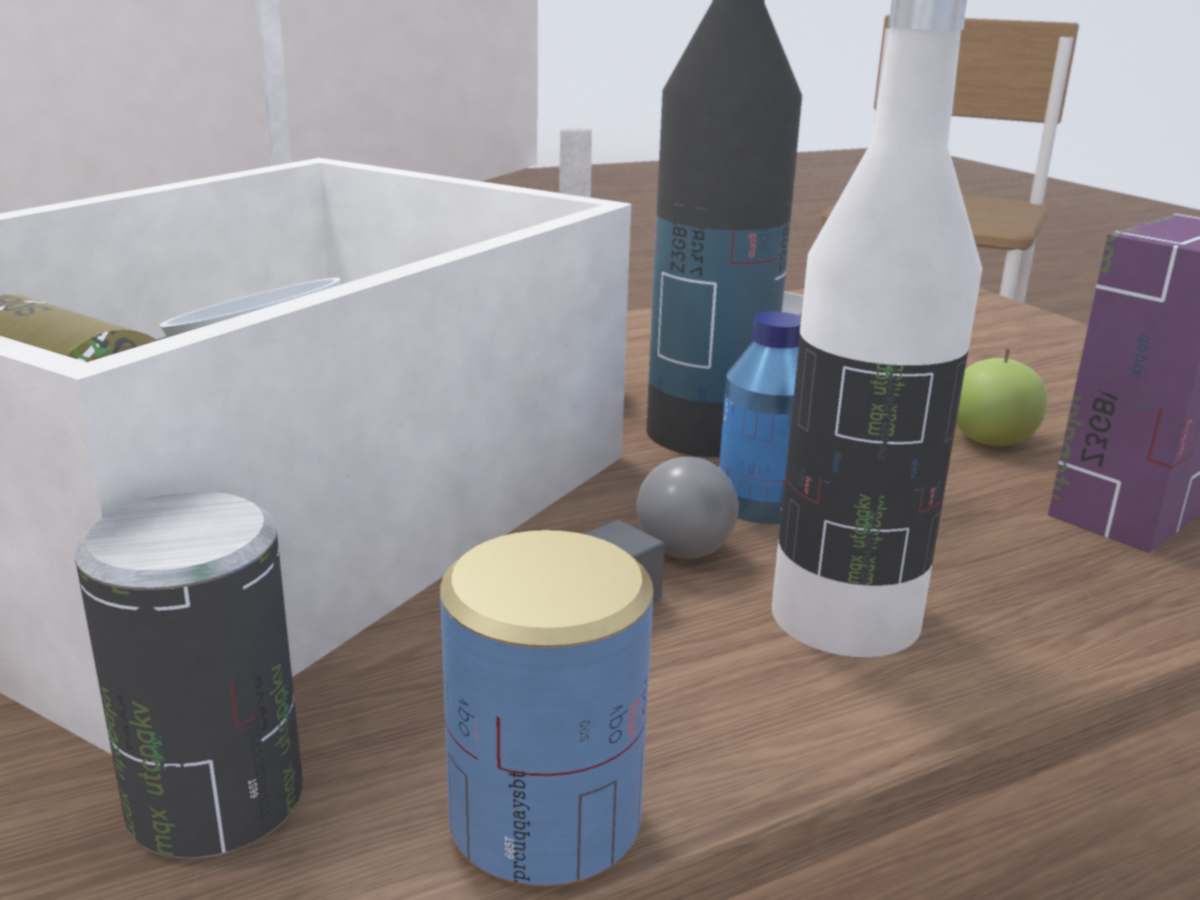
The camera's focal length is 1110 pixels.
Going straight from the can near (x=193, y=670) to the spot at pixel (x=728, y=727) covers 9.0 in.
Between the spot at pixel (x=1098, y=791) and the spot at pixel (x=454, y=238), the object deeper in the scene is the spot at pixel (x=1098, y=791).
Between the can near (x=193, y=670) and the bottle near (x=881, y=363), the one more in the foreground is the can.
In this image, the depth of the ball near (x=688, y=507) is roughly 23.2 in.
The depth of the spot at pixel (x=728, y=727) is 19.1 in.
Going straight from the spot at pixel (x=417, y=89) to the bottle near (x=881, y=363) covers 172.3 in.
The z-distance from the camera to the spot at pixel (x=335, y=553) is 20.3 in.
